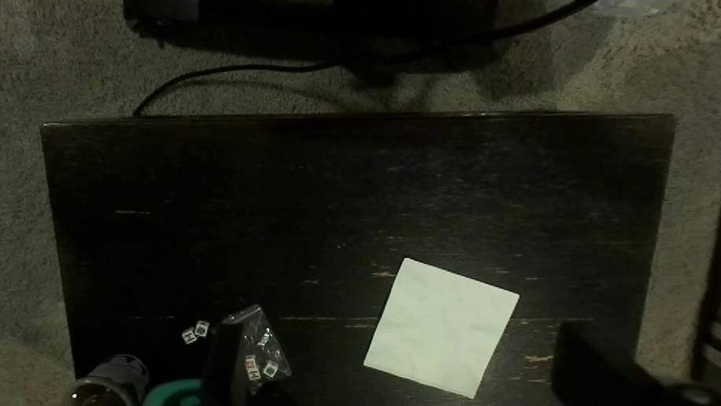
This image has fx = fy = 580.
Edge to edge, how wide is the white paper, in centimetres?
15.8 cm
